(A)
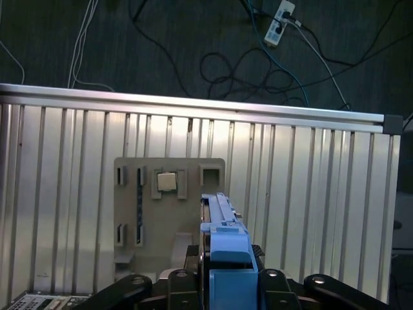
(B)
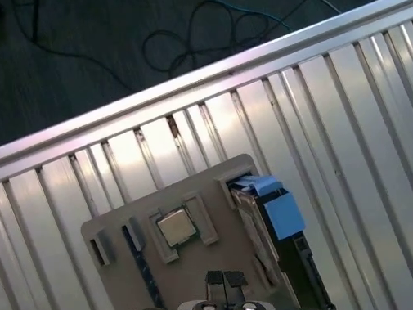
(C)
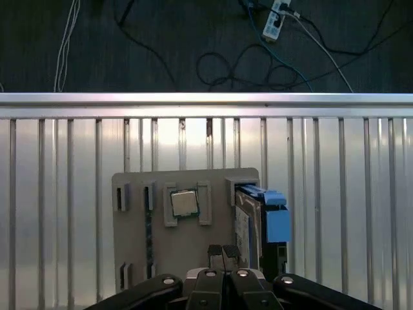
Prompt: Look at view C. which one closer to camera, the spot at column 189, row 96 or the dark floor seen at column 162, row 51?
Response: spot at column 189, row 96

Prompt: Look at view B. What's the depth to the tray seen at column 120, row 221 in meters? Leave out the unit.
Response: 0.357

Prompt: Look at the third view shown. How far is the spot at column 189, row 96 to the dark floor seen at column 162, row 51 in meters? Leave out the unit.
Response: 0.963

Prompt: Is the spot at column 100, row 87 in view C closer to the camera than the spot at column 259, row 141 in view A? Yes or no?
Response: No.

